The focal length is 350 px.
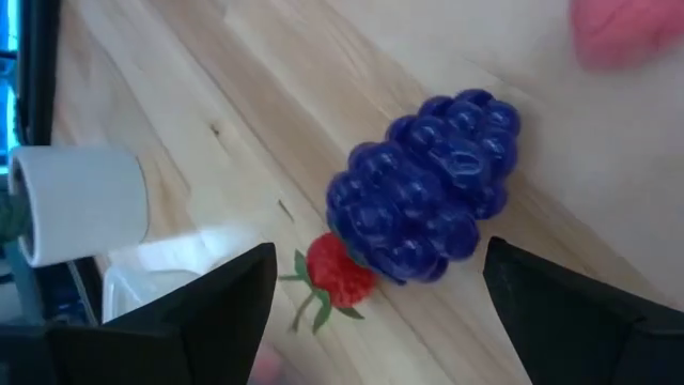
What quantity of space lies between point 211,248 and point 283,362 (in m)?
0.094

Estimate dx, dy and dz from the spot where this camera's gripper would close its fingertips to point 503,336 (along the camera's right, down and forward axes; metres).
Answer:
(0.045, 0.030, 0.011)

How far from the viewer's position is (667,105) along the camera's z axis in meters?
0.088

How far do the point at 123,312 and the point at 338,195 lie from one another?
0.208m

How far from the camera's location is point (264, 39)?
182 millimetres

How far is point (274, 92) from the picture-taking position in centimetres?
18.1

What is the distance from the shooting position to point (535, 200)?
0.360ft

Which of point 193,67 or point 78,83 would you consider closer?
point 193,67

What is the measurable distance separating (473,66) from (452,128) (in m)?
0.036

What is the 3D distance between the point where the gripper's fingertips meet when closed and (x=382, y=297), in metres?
0.050

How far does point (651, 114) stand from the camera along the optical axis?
90 mm

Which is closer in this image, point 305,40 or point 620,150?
point 620,150

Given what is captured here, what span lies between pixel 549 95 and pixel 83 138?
0.464 meters

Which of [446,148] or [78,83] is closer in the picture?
[446,148]

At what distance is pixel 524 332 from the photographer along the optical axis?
0.086 meters

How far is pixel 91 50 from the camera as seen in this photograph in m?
0.346

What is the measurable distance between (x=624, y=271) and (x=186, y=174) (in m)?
0.251

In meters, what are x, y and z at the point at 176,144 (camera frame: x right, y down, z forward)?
(-0.125, -0.038, 0.256)

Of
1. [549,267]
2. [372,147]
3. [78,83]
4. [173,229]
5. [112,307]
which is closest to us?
[549,267]

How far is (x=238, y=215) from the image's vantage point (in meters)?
0.215

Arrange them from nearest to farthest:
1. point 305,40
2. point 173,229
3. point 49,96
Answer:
point 305,40 < point 173,229 < point 49,96

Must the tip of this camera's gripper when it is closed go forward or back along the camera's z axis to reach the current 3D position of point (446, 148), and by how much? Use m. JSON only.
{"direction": "back", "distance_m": 0.018}

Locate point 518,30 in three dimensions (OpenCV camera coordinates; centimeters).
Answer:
(5.4, -5.2, 10.7)

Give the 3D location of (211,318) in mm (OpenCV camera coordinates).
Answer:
(-26, 24, 67)

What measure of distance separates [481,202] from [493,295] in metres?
0.029

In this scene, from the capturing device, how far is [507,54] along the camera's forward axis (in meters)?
0.110

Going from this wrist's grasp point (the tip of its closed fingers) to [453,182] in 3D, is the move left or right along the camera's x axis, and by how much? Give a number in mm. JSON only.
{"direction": "right", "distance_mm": 18}
